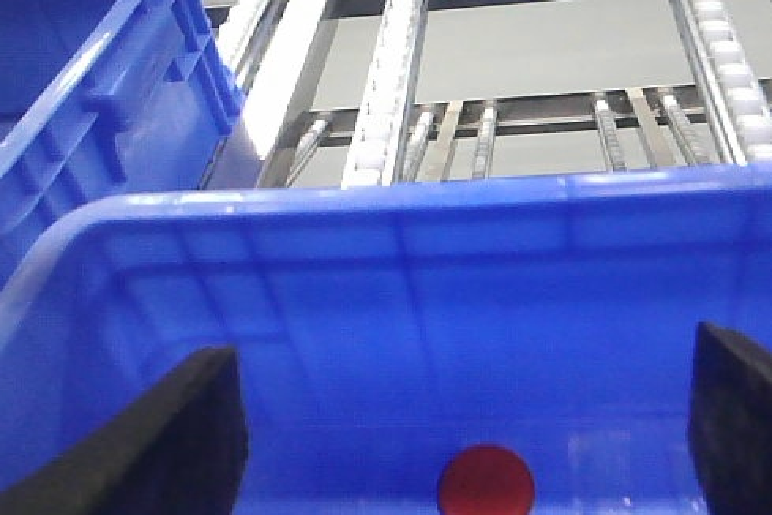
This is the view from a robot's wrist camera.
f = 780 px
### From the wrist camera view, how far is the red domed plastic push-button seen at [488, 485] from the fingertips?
roughly 21.2 cm

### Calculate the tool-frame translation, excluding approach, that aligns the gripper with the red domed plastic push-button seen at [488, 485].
right by 1.1 cm, down by 15.0 cm

